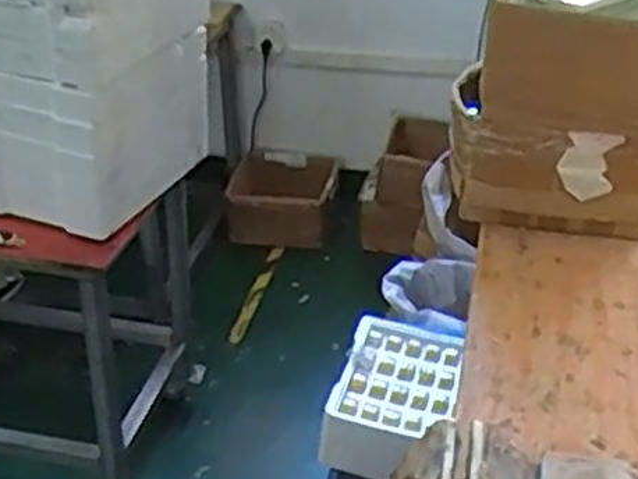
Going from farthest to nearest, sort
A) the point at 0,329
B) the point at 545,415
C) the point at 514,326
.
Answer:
the point at 0,329, the point at 514,326, the point at 545,415

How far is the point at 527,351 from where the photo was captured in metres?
1.213

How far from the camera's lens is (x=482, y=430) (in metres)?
0.863

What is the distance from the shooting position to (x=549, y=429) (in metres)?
1.082

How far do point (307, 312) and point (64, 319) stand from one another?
0.623 metres

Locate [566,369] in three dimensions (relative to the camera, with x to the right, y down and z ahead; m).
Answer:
(0.324, 0.170, 1.183)

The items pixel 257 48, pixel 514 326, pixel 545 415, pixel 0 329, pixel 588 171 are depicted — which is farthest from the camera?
pixel 257 48

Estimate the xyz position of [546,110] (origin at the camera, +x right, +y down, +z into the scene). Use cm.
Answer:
(34.4, -19.4, 139.0)

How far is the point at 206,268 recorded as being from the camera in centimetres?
254.0

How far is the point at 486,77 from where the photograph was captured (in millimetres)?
1416

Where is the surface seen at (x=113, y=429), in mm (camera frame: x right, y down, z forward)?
(-382, 355, 1721)

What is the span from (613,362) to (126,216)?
83.0cm

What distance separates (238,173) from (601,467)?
197.6cm

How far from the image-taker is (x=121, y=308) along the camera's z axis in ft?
7.238

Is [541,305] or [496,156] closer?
[541,305]

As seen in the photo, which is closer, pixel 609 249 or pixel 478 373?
pixel 478 373

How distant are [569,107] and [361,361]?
55.8 centimetres

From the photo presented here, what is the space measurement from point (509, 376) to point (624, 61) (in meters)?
0.500

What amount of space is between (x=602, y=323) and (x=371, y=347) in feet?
1.587

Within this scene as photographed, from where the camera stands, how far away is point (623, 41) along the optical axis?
1.309 meters

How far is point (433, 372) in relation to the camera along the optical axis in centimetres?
160.3

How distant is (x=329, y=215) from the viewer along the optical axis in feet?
8.583

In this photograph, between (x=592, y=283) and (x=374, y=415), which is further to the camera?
(x=374, y=415)
